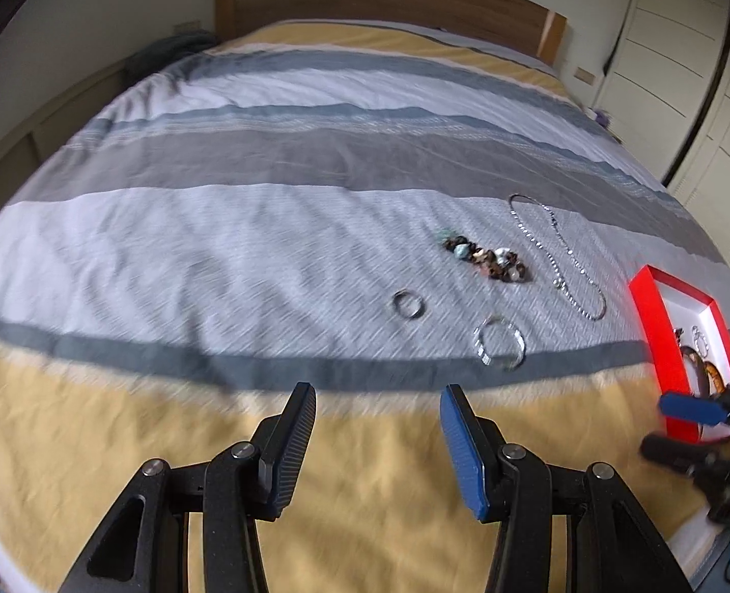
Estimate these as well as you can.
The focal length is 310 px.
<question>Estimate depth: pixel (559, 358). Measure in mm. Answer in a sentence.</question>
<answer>Relative to the camera, pixel (559, 358) sits at a depth of 199 millimeters.</answer>
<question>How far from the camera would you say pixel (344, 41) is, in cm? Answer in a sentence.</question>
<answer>The depth of pixel (344, 41) is 88.5 centimeters.</answer>
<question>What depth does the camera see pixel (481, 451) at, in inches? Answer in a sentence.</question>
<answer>The z-distance from the camera to pixel (481, 451) is 2.9 inches.</answer>
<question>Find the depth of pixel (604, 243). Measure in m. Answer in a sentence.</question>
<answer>Measured from the camera, pixel (604, 243) is 0.298 meters away.</answer>
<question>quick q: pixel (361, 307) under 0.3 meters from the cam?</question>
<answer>yes</answer>
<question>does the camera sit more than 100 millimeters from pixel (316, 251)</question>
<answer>yes</answer>
